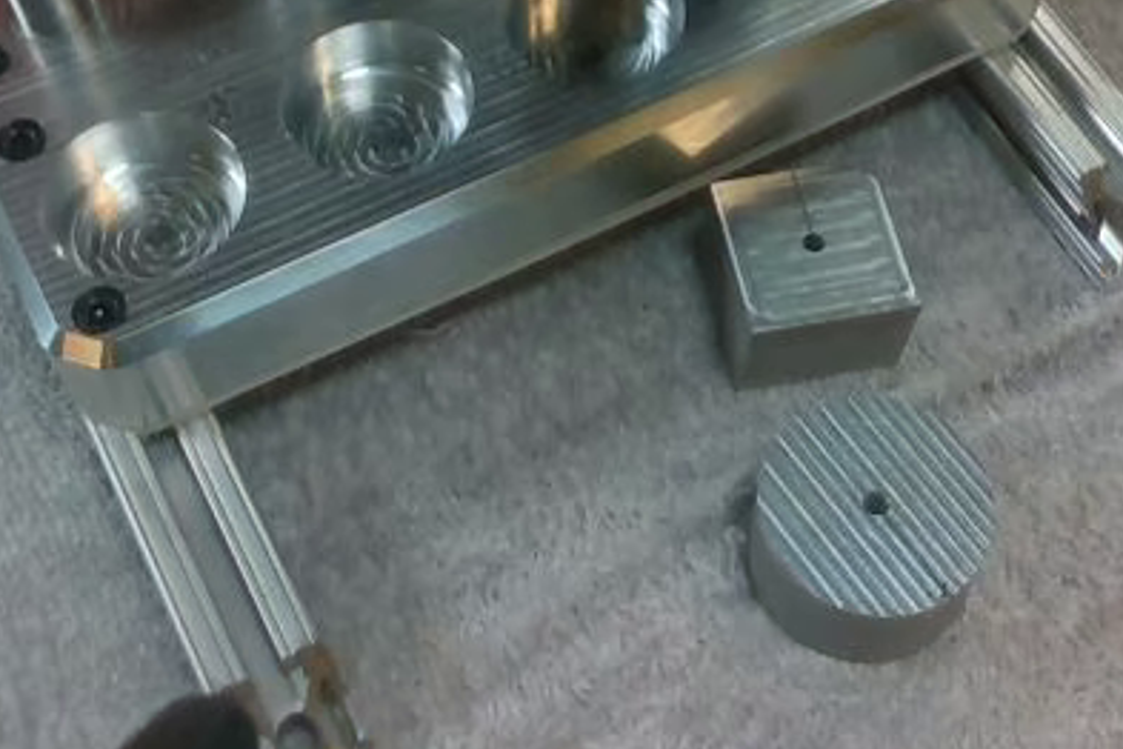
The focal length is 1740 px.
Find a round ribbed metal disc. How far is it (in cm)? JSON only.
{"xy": [872, 524], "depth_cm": 35.5}
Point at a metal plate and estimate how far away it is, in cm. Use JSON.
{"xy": [270, 244], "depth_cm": 35.2}
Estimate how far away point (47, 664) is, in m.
0.36
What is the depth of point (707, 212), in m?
0.40
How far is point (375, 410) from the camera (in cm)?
39.6
